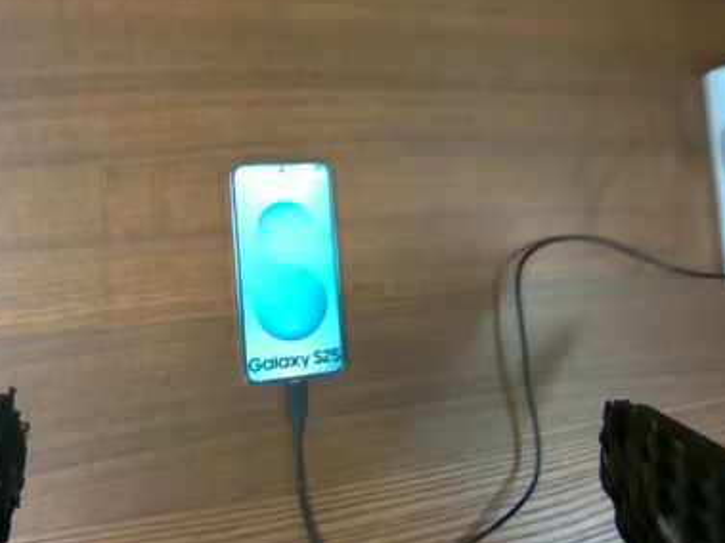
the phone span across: 2.8 inches
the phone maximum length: 5.7 inches
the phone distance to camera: 16.7 inches
